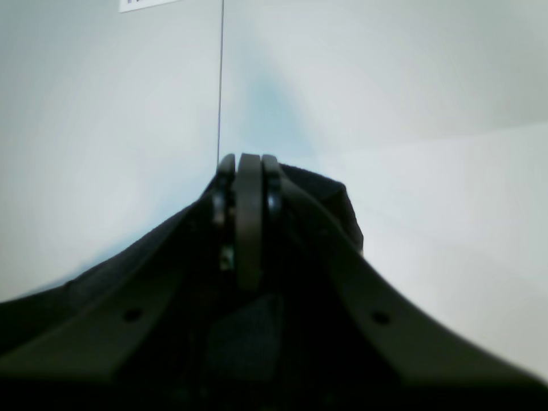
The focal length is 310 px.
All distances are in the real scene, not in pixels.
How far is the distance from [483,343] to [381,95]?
0.195 meters

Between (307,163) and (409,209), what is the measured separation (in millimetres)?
85

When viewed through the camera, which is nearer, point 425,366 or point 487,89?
point 425,366

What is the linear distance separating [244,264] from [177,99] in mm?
253

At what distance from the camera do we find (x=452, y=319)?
0.706 ft

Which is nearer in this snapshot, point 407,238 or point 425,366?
point 425,366

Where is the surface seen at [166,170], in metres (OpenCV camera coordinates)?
(-0.100, -0.032, 0.283)

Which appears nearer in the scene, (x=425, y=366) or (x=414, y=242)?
(x=425, y=366)

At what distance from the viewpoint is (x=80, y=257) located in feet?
0.907

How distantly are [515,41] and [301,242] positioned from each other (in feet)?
0.945

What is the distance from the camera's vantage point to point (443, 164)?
242 mm

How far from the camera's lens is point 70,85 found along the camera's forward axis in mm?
331

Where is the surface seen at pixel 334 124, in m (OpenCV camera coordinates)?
(0.050, -0.068, 0.265)

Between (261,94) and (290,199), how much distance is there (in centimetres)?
21.5

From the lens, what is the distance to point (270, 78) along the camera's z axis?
0.287 metres

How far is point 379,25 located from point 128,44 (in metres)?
0.256

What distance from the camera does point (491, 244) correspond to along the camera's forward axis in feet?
0.732

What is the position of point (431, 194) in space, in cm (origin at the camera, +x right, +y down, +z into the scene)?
(11.6, -0.8, 23.8)

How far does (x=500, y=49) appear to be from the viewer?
0.257 m

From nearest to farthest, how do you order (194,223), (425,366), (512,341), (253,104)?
(425,366)
(194,223)
(512,341)
(253,104)

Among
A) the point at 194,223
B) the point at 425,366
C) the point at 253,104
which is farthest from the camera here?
the point at 253,104

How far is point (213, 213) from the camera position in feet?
0.293

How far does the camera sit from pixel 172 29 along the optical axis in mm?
324
